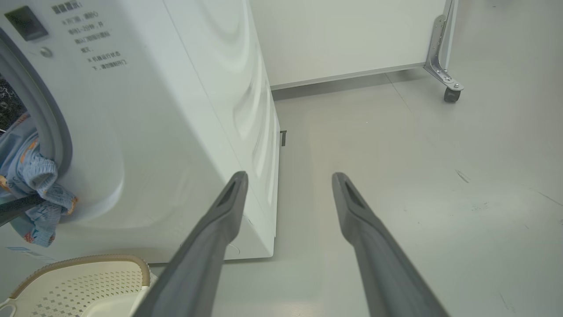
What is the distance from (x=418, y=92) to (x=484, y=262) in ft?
1.90

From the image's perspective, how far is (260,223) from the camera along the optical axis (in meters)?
0.36

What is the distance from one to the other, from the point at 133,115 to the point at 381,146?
59.4 cm

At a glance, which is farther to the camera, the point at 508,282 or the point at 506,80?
the point at 506,80

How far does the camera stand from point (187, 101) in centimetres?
18.9

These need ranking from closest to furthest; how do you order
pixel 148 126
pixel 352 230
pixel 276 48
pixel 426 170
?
pixel 352 230, pixel 148 126, pixel 426 170, pixel 276 48

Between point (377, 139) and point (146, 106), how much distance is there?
60.1 cm

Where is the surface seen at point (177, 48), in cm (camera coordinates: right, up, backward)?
(-8.5, 9.0, -18.1)

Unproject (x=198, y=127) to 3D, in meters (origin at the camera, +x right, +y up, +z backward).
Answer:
(-0.075, 0.027, -0.202)

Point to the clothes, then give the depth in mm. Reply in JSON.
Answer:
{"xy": [36, 185], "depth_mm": 252}

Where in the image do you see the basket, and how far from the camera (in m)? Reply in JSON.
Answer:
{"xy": [84, 264], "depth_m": 0.361}

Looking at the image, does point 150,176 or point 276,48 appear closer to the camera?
point 150,176

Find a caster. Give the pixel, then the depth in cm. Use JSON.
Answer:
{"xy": [449, 92], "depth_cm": 67.0}

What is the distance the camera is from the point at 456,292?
345 millimetres

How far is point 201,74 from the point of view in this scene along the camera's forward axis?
0.715 feet

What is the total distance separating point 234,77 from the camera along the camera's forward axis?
1.031 feet

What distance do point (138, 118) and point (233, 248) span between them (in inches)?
11.28

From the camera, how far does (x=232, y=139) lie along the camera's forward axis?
0.928ft

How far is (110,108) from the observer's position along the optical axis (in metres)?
0.18

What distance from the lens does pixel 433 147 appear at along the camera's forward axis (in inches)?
22.42
